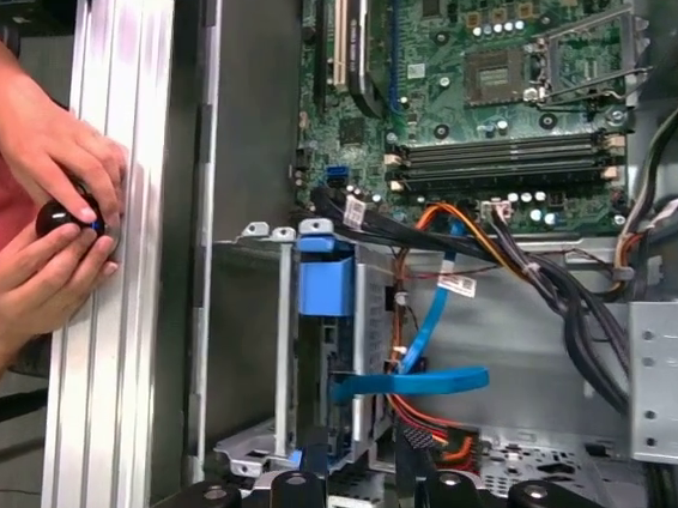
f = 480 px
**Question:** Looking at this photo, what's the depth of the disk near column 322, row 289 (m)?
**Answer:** 0.239

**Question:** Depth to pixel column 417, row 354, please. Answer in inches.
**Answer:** 12.2

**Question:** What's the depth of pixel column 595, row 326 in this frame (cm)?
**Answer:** 26.6

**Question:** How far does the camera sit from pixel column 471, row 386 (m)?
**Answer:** 0.206

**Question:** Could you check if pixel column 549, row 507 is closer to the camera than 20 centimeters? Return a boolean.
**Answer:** true

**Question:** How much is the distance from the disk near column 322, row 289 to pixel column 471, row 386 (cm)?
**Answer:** 8.4

